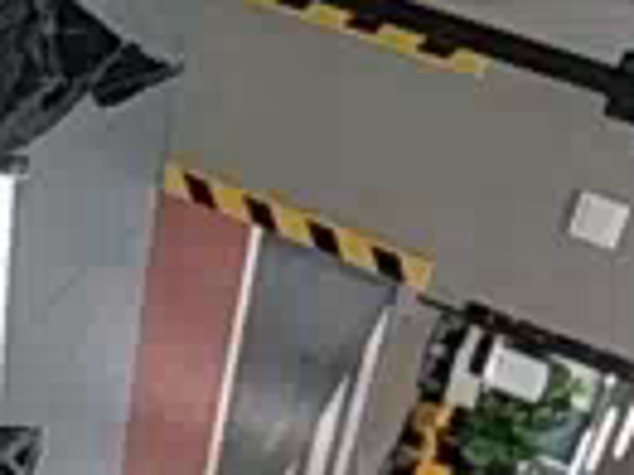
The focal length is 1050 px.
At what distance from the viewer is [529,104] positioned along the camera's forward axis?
2.385m

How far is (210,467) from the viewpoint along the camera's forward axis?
14.417 ft

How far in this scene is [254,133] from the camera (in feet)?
8.825

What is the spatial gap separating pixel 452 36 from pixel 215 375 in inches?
101.15

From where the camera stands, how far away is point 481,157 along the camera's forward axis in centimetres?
248.7

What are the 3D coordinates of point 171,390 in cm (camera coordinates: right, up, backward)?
(-47.6, -50.5, -364.1)

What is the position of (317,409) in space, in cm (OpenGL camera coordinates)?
(1.6, -94.3, -594.5)

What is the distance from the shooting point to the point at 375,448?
866.3cm

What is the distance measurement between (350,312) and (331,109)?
132.09 inches

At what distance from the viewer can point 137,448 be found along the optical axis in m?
3.513

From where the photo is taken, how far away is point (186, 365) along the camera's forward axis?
3700 mm

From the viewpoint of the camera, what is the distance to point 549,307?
2.588 m

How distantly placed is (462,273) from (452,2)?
67.8cm

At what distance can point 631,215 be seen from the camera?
240.7 centimetres

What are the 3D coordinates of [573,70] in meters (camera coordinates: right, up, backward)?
(0.397, 0.258, -1.576)

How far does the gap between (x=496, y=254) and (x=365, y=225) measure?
0.342 meters
